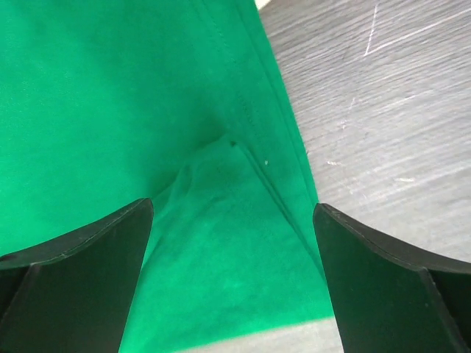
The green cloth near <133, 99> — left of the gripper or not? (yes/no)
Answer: yes
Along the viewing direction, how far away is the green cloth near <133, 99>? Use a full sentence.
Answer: The camera is separated from the green cloth near <133, 99> by 188 mm.
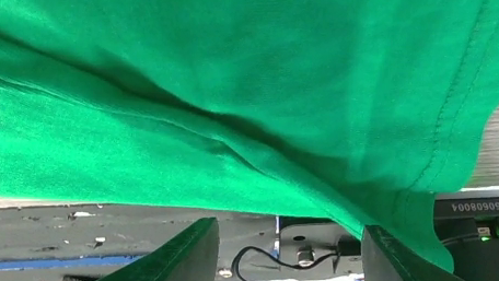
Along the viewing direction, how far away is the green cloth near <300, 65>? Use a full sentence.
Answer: The camera is separated from the green cloth near <300, 65> by 119 mm.
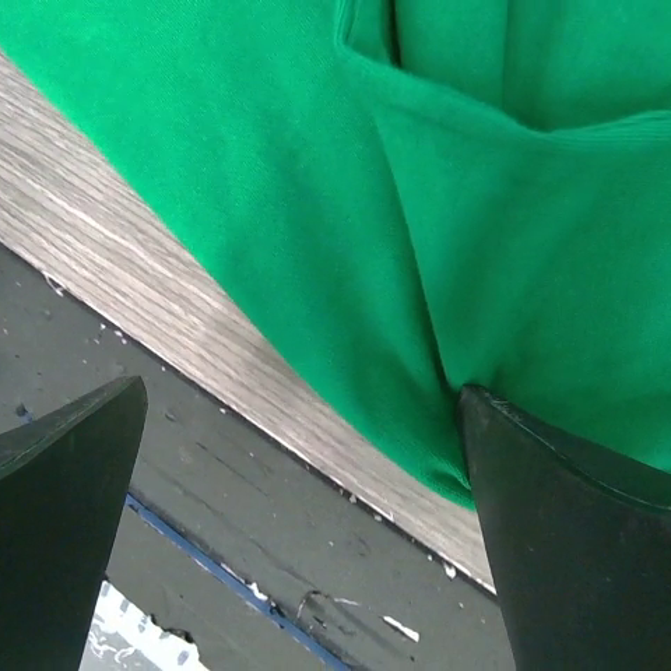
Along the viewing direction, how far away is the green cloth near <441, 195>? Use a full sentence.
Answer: The camera is separated from the green cloth near <441, 195> by 136 mm.
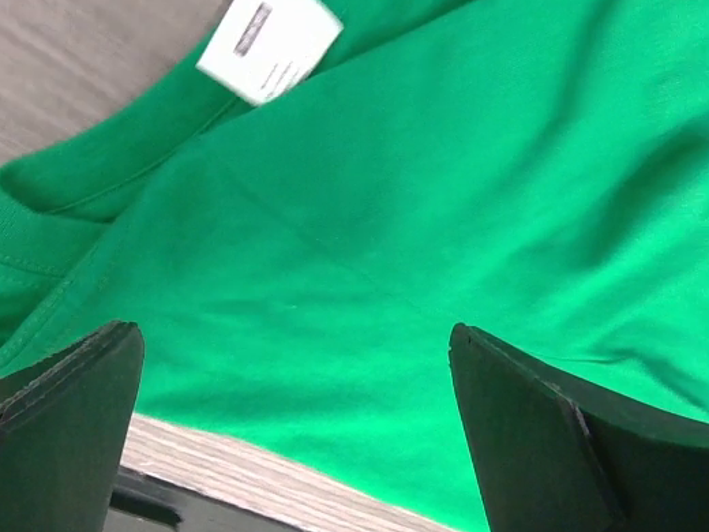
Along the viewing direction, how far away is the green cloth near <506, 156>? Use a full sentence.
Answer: The camera is separated from the green cloth near <506, 156> by 182 mm.
